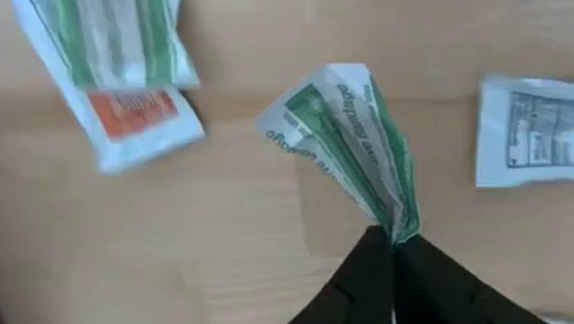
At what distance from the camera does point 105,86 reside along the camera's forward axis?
13.1cm

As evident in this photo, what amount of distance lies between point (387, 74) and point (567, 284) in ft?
0.288

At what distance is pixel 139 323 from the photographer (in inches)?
6.62

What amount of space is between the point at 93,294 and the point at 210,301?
0.042 metres

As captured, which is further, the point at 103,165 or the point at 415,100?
the point at 103,165

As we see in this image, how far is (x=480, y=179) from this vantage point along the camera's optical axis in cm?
12.0

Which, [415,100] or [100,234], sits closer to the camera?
[415,100]

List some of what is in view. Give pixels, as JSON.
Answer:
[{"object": "green-striped packet", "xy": [346, 133]}]

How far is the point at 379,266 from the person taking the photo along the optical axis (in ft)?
0.264

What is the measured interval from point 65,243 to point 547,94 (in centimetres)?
15.5

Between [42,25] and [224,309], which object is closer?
[42,25]

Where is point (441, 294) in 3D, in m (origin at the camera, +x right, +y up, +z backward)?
(0.025, -0.021, -0.068)

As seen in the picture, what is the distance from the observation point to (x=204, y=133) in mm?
134

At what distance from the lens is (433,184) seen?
12.7 cm

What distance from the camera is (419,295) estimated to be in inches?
2.90

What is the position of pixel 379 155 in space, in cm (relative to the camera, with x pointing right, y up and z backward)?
(2.1, 0.1, -10.1)

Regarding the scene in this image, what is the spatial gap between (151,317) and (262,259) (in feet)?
0.164

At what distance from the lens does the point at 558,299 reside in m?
0.132
